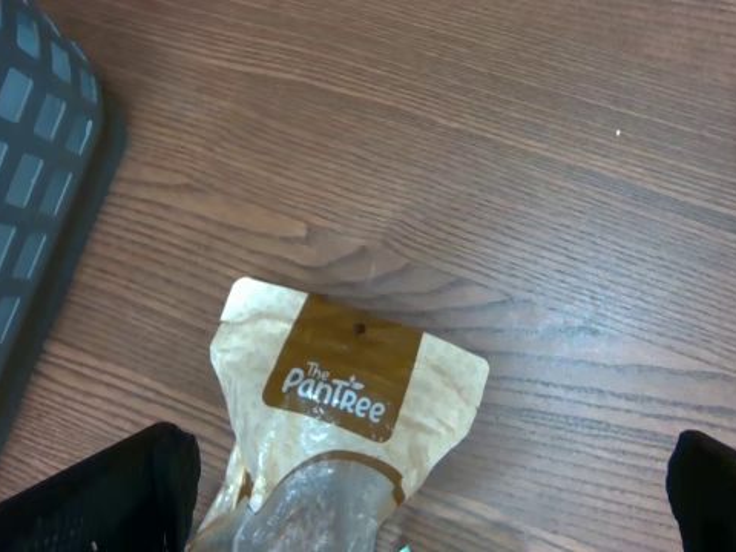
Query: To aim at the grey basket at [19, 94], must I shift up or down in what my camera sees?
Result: Up.
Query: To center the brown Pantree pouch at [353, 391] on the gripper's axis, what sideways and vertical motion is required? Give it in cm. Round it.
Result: Left by 4 cm, down by 9 cm.
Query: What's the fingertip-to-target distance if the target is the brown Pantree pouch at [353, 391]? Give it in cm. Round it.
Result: Approximately 16 cm.
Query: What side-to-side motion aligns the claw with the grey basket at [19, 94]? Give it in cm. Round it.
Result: Left by 19 cm.
